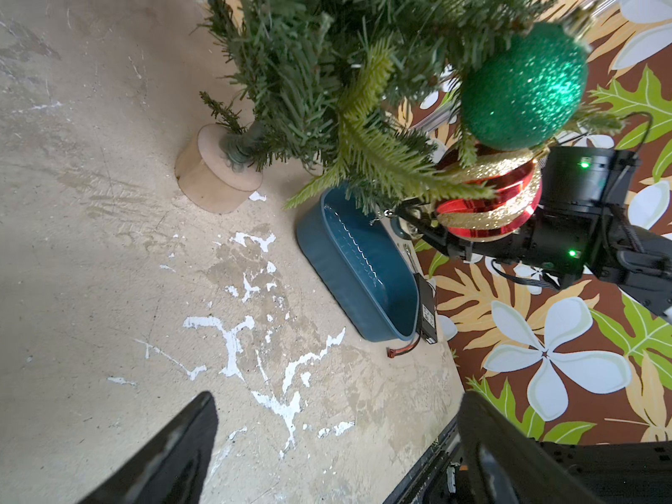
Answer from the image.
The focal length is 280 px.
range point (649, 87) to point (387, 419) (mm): 832
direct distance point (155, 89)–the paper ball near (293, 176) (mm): not in this picture
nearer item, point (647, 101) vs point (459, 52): point (459, 52)
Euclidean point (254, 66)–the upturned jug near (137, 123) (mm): upturned jug not visible
